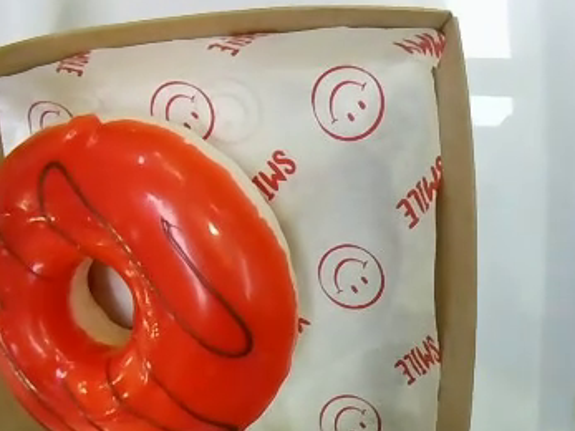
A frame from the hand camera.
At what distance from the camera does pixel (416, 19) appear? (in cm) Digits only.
13

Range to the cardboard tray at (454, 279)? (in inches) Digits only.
5

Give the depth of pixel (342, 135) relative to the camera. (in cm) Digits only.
14

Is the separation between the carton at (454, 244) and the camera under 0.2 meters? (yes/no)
yes

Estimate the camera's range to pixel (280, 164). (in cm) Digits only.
15

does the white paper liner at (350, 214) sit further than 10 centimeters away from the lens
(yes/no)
yes

